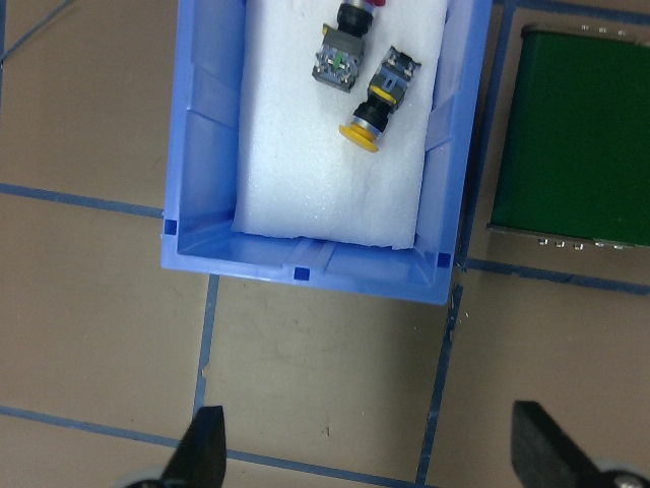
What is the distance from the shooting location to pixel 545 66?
35.8 cm

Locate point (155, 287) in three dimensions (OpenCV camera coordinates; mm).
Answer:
(-173, 42, 475)

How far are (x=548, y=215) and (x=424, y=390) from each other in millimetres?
212

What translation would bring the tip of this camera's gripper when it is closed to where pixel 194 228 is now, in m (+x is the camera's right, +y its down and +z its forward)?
(-0.112, -0.071, 0.193)

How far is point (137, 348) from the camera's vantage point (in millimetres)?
486

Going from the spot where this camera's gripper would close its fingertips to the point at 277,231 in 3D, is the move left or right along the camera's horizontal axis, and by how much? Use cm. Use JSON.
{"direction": "left", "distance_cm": 5.8}

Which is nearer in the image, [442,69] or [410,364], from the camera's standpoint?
[442,69]

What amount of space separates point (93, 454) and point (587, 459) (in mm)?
531

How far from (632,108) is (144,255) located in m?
0.446

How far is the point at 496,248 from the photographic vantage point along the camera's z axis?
1.473ft

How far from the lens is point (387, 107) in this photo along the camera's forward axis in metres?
0.386

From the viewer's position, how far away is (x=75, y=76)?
0.452m

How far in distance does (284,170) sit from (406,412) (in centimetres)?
27.0

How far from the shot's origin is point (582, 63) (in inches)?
14.01

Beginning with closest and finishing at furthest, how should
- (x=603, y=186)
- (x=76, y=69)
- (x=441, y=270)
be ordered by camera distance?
(x=441, y=270), (x=603, y=186), (x=76, y=69)

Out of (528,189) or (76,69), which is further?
(76,69)

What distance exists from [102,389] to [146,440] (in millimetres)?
72

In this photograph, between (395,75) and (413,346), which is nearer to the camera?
(395,75)

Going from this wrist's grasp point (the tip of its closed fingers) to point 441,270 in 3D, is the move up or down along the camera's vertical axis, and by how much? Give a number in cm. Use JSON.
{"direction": "up", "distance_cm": 4.0}

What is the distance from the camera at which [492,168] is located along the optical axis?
17.20 inches

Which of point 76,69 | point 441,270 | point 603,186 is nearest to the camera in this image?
point 441,270

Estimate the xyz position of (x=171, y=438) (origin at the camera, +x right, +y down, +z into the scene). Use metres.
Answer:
(-0.165, 0.203, 0.497)

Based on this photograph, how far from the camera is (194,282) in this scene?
47.2 cm

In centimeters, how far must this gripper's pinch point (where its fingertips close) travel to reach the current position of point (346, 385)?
32.8

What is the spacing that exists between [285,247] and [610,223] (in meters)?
0.259

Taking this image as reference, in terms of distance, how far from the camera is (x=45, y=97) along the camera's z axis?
45.6 centimetres

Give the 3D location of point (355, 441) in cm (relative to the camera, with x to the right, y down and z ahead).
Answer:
(2.9, 20.1, 48.4)
